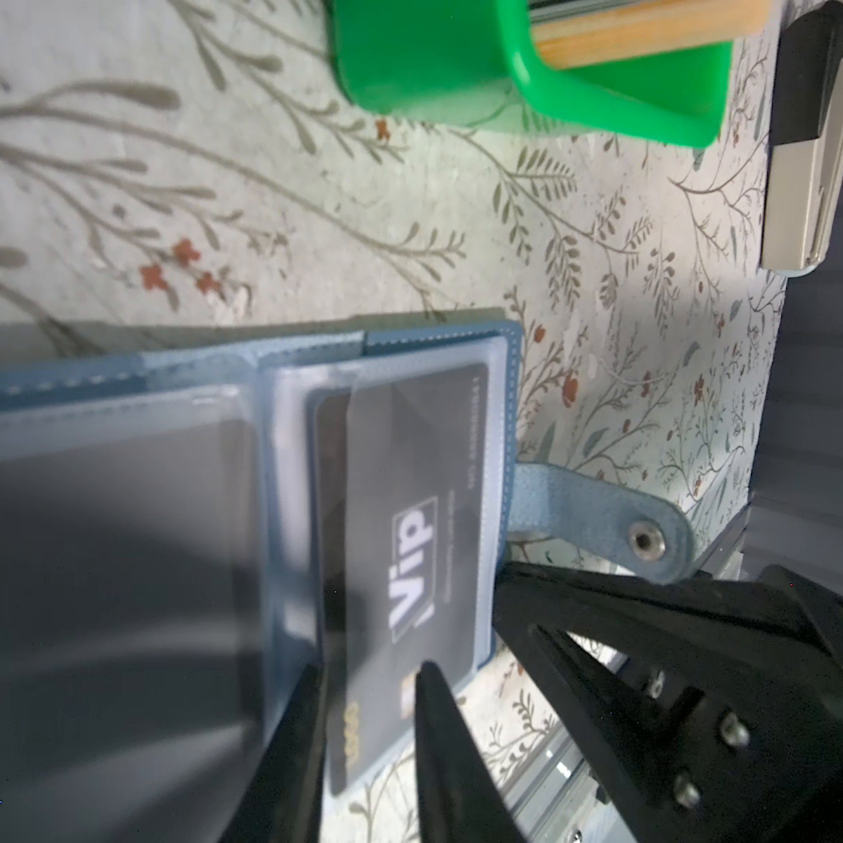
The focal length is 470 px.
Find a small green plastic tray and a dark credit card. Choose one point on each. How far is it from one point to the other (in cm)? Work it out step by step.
Small green plastic tray: pixel (432, 60), depth: about 6.7 cm
Dark credit card: pixel (399, 440), depth: about 10.0 cm
Difference across the image: about 5.2 cm
Depth difference = 10.0 - 6.7 = 3.3 cm
Distance = sqrt(difference across the image^2 + depth difference^2) = sqrt(5.2^2 + 3.3^2) = 6.2 cm
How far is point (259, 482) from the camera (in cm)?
8.0
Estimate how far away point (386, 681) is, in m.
0.110
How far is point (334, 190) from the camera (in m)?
0.090
